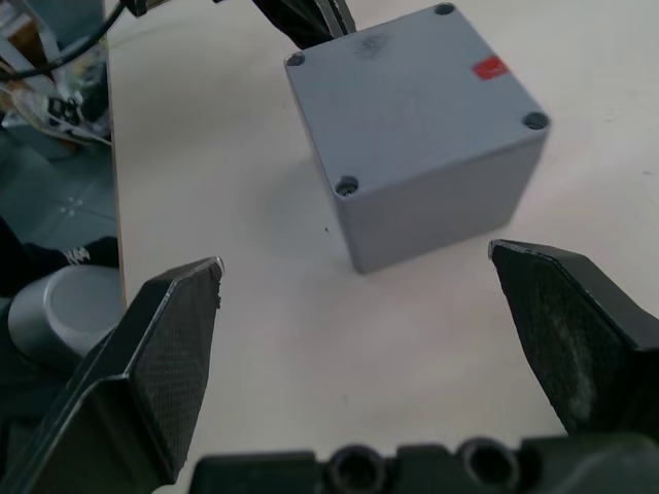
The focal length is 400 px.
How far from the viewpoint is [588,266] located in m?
0.074

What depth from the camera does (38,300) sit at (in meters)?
0.285

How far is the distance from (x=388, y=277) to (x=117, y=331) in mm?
116

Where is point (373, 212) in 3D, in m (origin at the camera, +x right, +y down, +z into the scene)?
(0.013, -0.011, 0.129)

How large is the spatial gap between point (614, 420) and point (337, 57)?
13.7 centimetres

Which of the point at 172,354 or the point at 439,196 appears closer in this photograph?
the point at 172,354

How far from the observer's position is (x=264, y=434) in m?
0.144

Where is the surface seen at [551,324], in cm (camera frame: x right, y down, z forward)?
(4.1, 1.5, 7.7)

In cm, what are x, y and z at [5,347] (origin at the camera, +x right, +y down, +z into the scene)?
(-23.1, 7.1, 28.2)

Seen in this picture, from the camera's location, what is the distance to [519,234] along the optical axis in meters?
0.164

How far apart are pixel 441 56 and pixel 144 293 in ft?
0.411

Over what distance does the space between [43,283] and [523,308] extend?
0.327 m

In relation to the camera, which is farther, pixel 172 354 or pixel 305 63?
pixel 305 63

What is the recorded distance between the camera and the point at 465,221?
0.153 metres

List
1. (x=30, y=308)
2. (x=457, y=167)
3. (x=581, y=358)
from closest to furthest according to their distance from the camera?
(x=581, y=358)
(x=457, y=167)
(x=30, y=308)

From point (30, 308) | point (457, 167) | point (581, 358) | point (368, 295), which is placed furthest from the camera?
point (30, 308)

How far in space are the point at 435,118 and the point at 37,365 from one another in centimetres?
31.0

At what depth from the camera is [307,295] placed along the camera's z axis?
0.169 metres

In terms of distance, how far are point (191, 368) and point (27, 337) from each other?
11.01 inches

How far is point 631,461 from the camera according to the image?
4.6 centimetres

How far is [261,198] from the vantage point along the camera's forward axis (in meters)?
0.198

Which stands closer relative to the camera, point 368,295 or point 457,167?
point 457,167

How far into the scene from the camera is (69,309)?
0.295 metres
